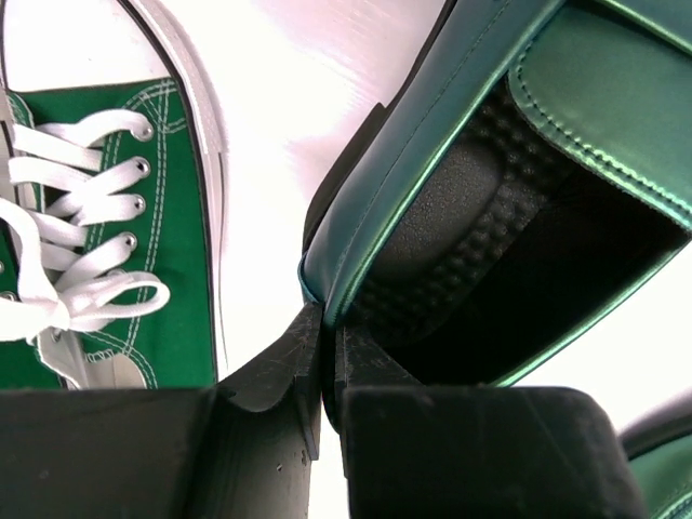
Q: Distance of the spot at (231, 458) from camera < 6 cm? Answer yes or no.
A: Yes.
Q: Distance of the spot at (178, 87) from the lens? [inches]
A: 7.8 in.
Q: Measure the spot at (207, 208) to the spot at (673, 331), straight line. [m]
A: 0.311 m.
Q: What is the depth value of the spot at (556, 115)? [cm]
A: 9.9 cm.
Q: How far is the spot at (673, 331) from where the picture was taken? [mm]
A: 285 mm.
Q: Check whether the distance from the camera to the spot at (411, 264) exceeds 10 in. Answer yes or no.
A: No.
